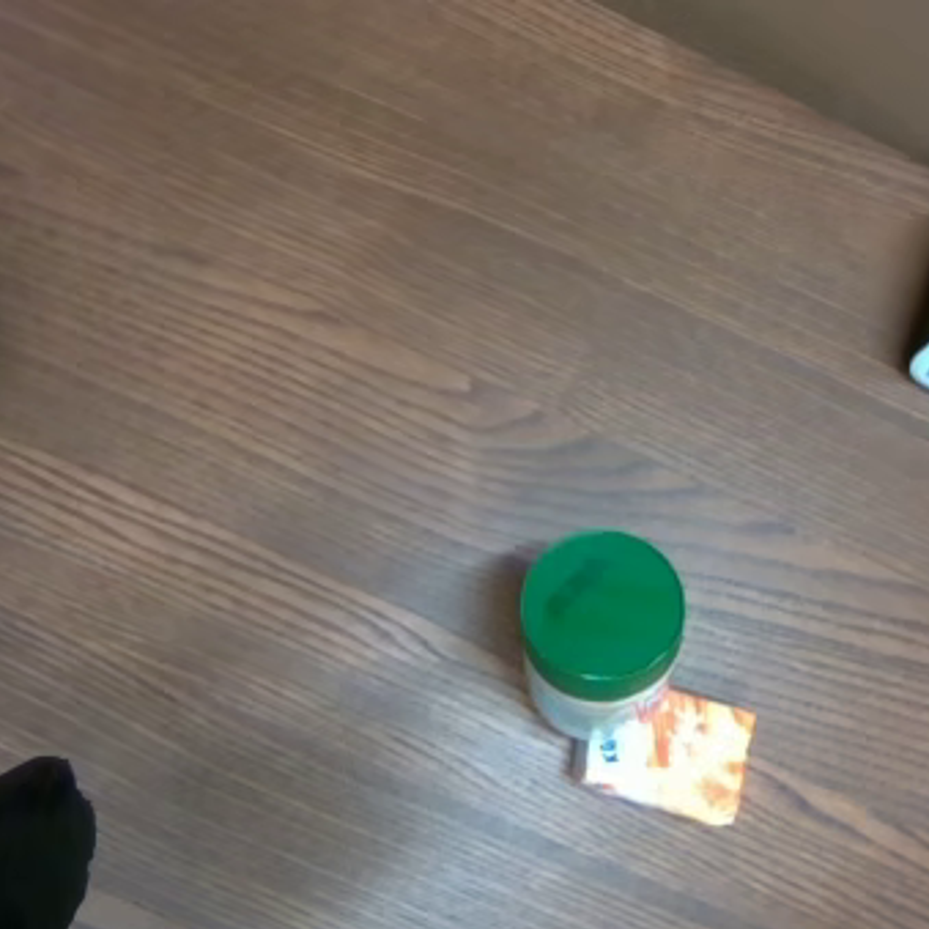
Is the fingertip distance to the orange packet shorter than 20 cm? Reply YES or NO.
NO

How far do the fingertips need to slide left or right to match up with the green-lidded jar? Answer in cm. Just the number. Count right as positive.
+3.4

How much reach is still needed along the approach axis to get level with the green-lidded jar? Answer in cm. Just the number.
23.1

